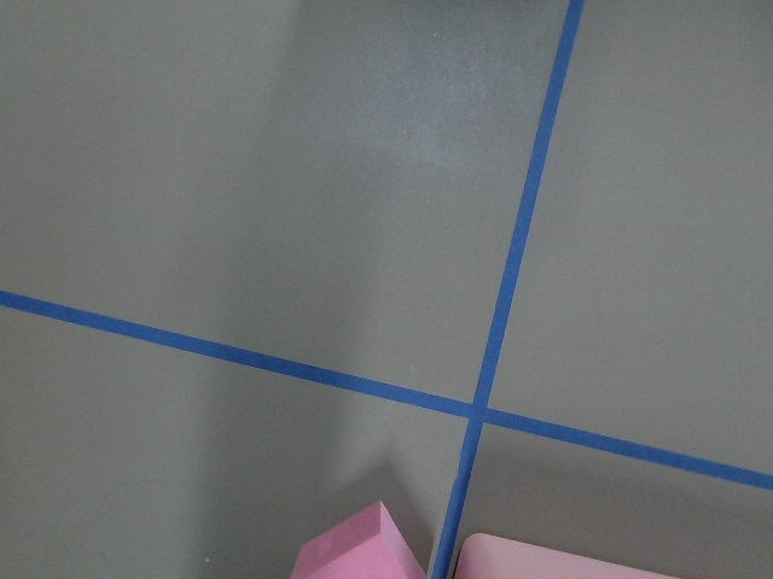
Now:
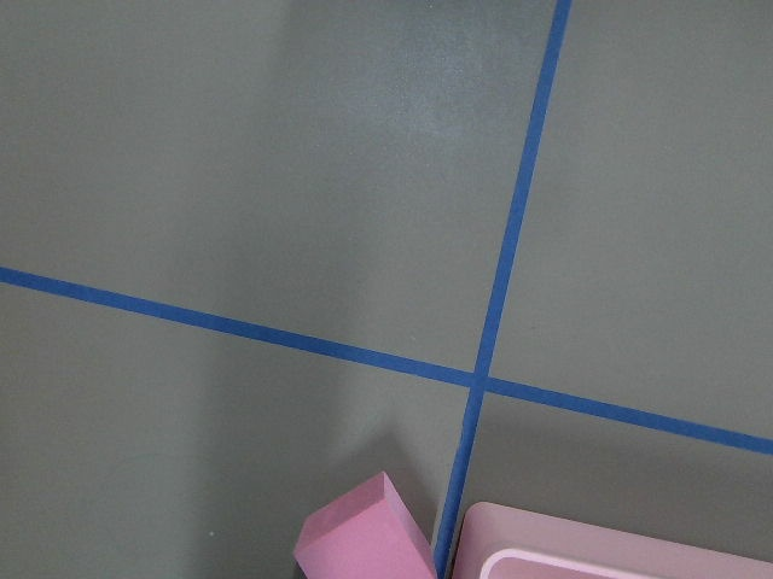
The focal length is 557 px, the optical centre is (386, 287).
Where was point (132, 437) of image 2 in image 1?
[129, 463]
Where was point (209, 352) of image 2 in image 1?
[207, 379]
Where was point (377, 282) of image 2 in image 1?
[377, 311]
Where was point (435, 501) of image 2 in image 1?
[432, 531]
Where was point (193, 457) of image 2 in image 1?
[190, 484]
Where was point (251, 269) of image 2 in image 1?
[251, 296]
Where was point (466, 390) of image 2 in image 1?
[465, 420]
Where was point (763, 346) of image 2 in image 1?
[764, 381]
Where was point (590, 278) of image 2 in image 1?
[590, 309]
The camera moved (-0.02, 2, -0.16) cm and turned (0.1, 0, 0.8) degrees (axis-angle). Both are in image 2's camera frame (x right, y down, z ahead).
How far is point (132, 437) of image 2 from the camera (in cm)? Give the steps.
Match in image 1: (129, 463)
Lens distortion: small
Corrected for the turn = (129, 463) rotated by (-0.1, 0, -0.8) degrees = (131, 468)
Shift in y = 468 - 437 = 31 px
Pixels from centre = 468 - 287 = 181 px
Depth = (focal length × move down - pixels from centre × move ahead) / shift = (557 × 2 - 181 × (-0.16)) / 31 = (1114 - (-28.96)) / 31 = 1142.96 / 31 = 36.9 cm
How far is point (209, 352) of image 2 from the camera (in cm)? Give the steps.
Match in image 1: (207, 379)
Lens distortion: small
Corrected for the turn = (207, 379) rotated by (-0.1, 0, -0.8) degrees = (208, 382)
Shift in y = 382 - 352 = 30 px
Pixels from centre = 382 - 287 = 95 px
Depth = (focal length × move down - pixels from centre × move ahead) / shift = (557 × 2 - 95 × (-0.16)) / 30 = (1114 - (-15.2)) / 30 = 1129.2 / 30 = 37.6 cm
